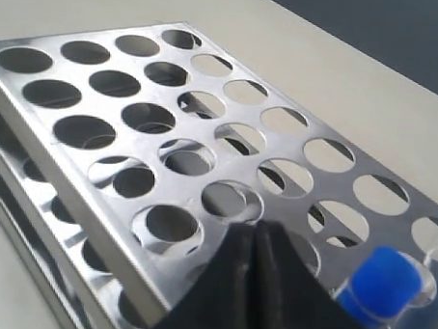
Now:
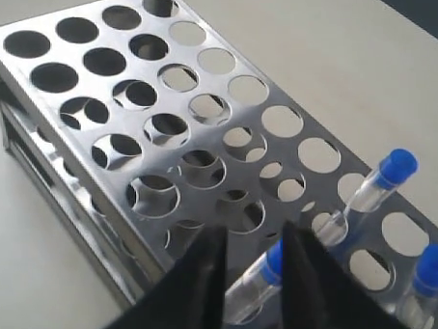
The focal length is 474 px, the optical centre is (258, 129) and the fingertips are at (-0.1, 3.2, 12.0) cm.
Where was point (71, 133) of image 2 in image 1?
[75, 162]
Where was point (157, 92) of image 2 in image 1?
[176, 117]
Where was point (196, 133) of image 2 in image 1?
[224, 162]
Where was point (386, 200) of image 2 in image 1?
out of view
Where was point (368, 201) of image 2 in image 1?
out of view
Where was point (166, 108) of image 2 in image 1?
[187, 134]
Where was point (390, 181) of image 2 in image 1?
out of view
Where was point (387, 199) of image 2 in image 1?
out of view
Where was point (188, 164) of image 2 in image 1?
[213, 202]
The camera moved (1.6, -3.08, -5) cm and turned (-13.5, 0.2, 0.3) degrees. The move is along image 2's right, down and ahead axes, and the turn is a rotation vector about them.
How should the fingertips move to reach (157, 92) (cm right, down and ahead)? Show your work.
Match in image 1: (176, 117)
Lens distortion: small
With the camera's turn undone = (176, 117) rotated by (13.5, -0.2, -0.3) degrees = (171, 3)
Disparity in y = 3 - 92 = -89 px
Pixels from centre = 3 - 129 = -126 px
Depth = (focal length * move down - pixels from centre * move ahead) / disparity = (474 * (-3.08) - (-126) * (-5)) / (-89) = (-1459.92 - 630) / (-89) = -2089.92 / (-89) = 23.5 cm
Right of the camera = (x - centre x) * depth / focal length = (157 - 258) * 23.5 / 474 = -5.0 cm
Down from the camera = (y - centre y) * depth / focal length = (92 - 129) * 23.5 / 474 = -1.8 cm
From the fingertips = (right, down, depth) - fingertips = (-5.0, -1.8, 23.5) - (-0.1, 3.2, 12.0) = (-4.9, -5.0, 11.5) cm
Between the fingers? no
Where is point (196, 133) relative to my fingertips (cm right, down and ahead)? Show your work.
Match in image 1: (224, 162)
Lens distortion: small
With the camera's turn undone = (224, 162) rotated by (13.5, -0.2, -0.3) degrees = (222, 50)
Disparity in y = 50 - 133 = -83 px
Pixels from centre = 50 - 129 = -79 px
Depth = (focal length * move down - pixels from centre * move ahead) / disparity = (474 * (-3.08) - (-79) * (-5)) / (-83) = (-1459.92 - 395) / (-83) = -1854.92 / (-83) = 22.3 cm
Right of the camera = (x - centre x) * depth / focal length = (196 - 258) * 22.3 / 474 = -2.9 cm
Down from the camera = (y - centre y) * depth / focal length = (133 - 129) * 22.3 / 474 = 0.2 cm
From the fingertips = (right, down, depth) - fingertips = (-2.9, 0.2, 22.3) - (-0.1, 3.2, 12.0) = (-2.8, -3.0, 10.3) cm
Between the fingers? no
